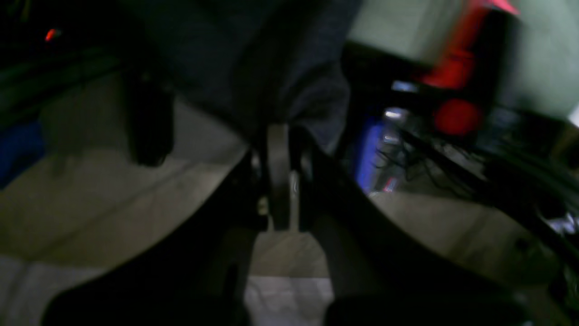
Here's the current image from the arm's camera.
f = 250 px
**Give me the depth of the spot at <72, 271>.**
1.050 metres

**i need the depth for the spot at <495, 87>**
0.132 metres

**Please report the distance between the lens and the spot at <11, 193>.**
0.840 metres

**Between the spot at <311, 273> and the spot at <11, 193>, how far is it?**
1.270 metres

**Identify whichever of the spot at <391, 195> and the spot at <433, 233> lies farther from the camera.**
the spot at <433, 233>

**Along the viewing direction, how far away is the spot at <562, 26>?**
0.162 metres

